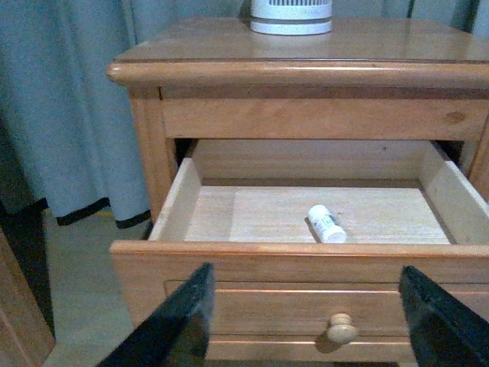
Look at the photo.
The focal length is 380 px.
Does the round drawer knob at (341, 332) fit in 5 centimetres of space side to side? True or false?
true
What is the depth value of the round drawer knob at (341, 332)? Roughly is fine. Write numbers in words.
thirty-one centimetres
